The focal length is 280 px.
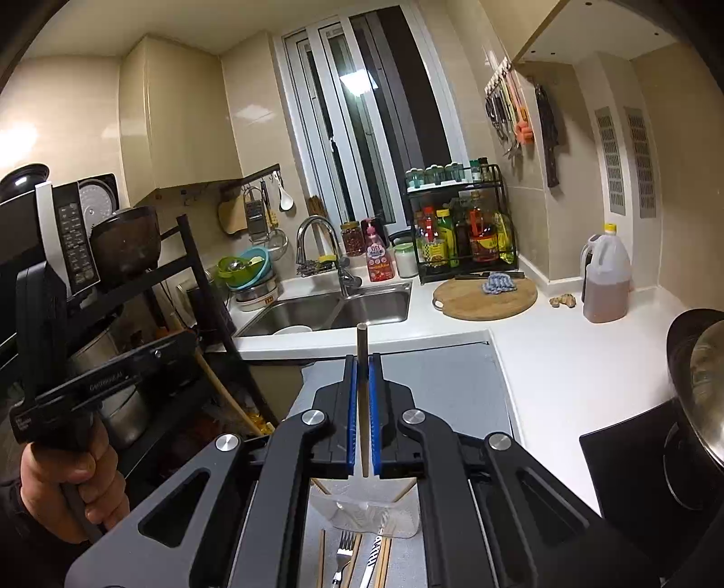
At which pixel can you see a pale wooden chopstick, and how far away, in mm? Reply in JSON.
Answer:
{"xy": [363, 343], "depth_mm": 122}

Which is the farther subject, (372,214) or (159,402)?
(372,214)

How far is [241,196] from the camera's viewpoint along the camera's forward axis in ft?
4.174

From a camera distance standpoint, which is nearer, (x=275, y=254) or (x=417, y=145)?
(x=417, y=145)

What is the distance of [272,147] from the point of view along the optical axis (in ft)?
3.806

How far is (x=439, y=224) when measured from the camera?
103.0 cm

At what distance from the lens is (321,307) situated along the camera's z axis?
46.60 inches

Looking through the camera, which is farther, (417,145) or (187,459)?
(417,145)

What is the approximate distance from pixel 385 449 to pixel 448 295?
2.815 ft

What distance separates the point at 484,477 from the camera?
0.061 m

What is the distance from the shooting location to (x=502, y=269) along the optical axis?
96.1cm

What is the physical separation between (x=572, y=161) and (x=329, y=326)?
0.957m

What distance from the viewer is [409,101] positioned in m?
1.032

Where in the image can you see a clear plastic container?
(367, 515)

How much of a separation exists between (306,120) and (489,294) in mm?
1182

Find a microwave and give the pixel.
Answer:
[67, 235]

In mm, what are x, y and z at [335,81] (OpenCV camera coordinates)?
(-130, -1057, 1061)

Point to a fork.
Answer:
(344, 549)

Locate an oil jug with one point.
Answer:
(606, 280)

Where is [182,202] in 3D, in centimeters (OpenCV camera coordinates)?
(-85.6, -44.3, 106.7)

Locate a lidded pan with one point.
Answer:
(697, 375)

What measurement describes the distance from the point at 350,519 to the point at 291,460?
0.371 meters

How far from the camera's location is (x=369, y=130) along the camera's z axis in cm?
114.1
